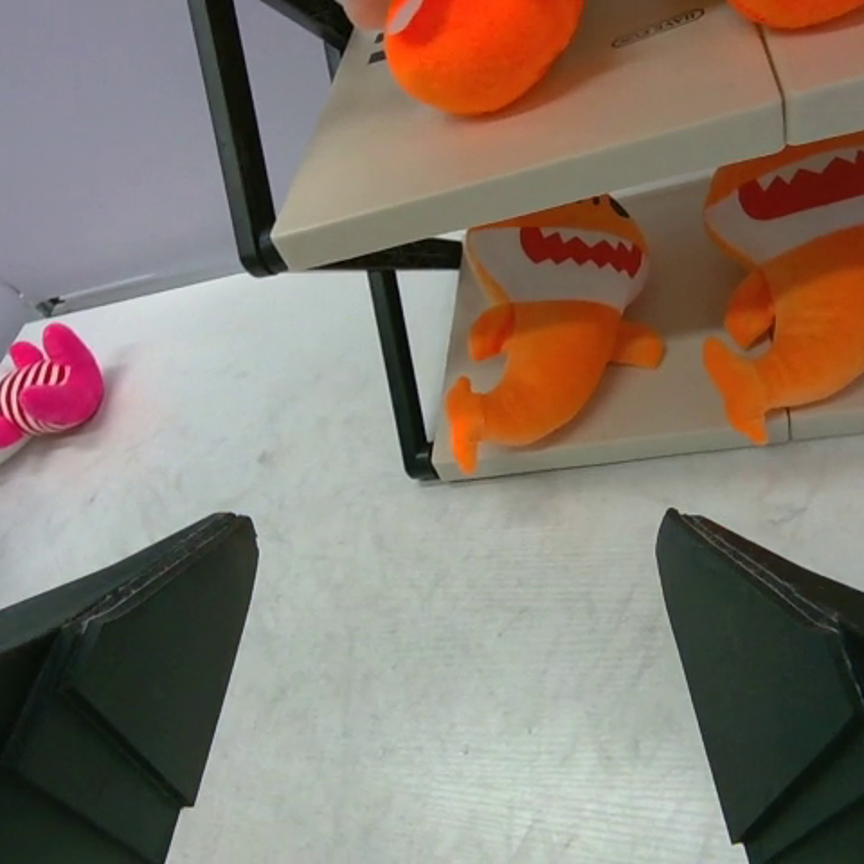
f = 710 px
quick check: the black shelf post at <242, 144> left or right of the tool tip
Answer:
left
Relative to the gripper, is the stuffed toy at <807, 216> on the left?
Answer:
no
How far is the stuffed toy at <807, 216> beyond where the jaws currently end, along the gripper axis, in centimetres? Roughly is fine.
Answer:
approx. 27 cm
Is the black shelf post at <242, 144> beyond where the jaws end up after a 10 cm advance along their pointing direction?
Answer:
yes
